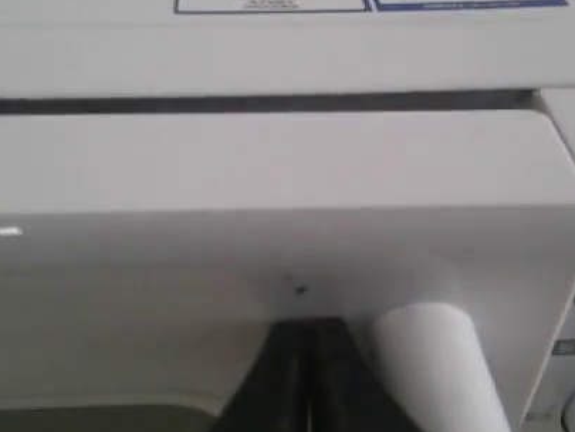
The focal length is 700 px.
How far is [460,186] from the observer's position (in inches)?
4.38

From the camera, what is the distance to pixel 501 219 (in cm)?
10.9

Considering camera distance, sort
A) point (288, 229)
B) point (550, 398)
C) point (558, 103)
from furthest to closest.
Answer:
point (550, 398)
point (558, 103)
point (288, 229)

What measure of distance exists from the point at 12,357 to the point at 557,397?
114 mm

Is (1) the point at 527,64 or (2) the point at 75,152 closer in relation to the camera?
(2) the point at 75,152

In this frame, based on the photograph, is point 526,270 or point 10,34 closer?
point 526,270

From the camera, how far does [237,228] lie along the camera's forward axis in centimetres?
10.8

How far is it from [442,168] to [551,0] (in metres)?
0.075

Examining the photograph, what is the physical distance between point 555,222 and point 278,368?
0.049m

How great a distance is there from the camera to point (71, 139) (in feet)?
0.393

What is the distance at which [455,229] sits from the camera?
110mm

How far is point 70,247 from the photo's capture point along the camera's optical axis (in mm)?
109

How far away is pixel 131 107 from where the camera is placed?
0.439 feet

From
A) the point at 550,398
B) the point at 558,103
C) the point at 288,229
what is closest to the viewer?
the point at 288,229

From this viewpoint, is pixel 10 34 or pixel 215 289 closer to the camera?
pixel 215 289

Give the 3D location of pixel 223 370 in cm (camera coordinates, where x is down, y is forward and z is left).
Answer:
(2.7, 12.6, 1.1)

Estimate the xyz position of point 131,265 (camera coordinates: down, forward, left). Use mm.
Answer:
(8, 111, 24)

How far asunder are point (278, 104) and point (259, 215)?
35 millimetres

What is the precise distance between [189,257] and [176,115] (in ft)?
0.093

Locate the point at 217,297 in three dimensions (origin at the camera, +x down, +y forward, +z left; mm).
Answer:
(13, 115, 11)

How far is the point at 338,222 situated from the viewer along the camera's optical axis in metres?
0.108

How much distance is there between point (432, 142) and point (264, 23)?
5.5cm

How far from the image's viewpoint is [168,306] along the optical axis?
4.57 inches
